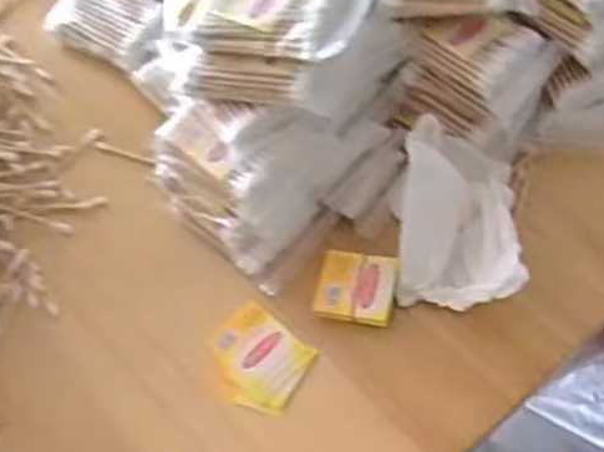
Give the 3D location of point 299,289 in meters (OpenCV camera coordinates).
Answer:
(-0.001, 0.039, 0.500)

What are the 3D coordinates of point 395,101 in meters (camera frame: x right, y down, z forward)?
(0.059, -0.075, 0.528)

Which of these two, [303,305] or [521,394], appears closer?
[521,394]

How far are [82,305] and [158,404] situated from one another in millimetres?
84

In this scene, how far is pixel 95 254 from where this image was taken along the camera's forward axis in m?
0.541

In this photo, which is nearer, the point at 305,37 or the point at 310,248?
the point at 305,37

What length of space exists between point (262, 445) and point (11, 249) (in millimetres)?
203

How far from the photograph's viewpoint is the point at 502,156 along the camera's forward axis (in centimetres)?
49.7

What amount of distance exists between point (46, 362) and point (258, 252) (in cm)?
14.1

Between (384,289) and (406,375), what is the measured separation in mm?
51

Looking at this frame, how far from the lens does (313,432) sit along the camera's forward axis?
18.07 inches

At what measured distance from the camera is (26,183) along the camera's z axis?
56.1cm

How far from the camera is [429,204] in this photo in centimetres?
47.6

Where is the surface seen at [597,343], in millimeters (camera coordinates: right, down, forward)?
(374, 147, 1011)

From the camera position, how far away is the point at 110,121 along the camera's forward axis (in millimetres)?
590

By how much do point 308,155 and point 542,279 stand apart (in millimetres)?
154

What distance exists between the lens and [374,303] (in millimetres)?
475

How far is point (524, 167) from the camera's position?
20.40 inches

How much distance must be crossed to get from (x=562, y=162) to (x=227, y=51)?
0.210 m

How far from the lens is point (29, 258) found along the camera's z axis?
540 mm
